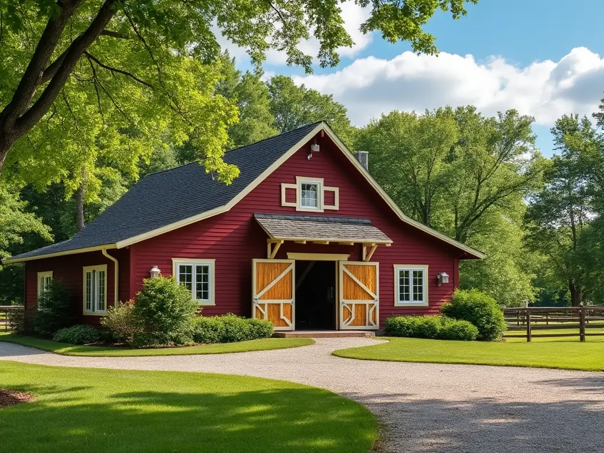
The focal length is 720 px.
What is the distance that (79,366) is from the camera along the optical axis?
569 inches

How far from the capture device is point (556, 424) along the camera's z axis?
8211 millimetres

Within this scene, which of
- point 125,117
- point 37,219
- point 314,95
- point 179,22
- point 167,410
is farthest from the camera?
point 314,95

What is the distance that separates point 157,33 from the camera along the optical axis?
42.7 ft

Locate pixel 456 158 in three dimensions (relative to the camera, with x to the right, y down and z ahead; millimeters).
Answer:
(10076, -4450, 46875)

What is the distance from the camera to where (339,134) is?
52.2 m

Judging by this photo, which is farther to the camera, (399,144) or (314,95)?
(314,95)

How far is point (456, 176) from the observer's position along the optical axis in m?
40.6

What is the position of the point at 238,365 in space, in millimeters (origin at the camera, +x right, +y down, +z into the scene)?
(-1279, 2802, 14477)

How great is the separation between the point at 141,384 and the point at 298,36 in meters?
7.38

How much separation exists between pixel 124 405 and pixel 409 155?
33.7m

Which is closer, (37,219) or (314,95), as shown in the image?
(37,219)

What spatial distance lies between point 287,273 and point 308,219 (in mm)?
1905

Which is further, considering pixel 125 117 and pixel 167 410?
pixel 125 117

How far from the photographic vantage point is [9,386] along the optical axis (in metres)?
10.9

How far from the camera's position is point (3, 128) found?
400 inches

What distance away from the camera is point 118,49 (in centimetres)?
1440

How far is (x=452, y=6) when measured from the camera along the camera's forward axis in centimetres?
1206

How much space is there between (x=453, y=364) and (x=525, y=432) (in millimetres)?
7129

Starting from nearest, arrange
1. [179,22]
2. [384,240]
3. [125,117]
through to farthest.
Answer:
[179,22] < [125,117] < [384,240]

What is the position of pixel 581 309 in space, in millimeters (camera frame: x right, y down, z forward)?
(8934, 2664, 22906)

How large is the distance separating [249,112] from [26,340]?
31918 mm

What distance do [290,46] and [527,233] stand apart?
3949 cm
